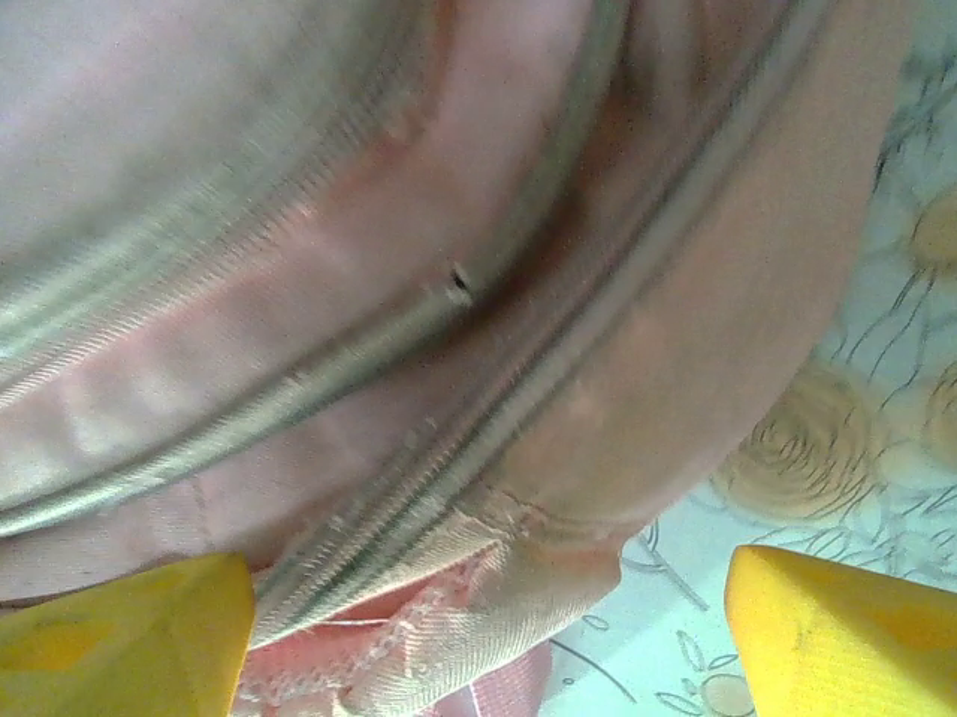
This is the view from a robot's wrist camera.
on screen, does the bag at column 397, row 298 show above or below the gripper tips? Above.
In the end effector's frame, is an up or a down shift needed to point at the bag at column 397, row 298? Up.
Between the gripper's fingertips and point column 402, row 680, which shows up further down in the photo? Point column 402, row 680.
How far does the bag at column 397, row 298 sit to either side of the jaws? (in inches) Left 0.6in.
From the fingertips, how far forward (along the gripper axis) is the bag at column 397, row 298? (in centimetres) 2.7cm.
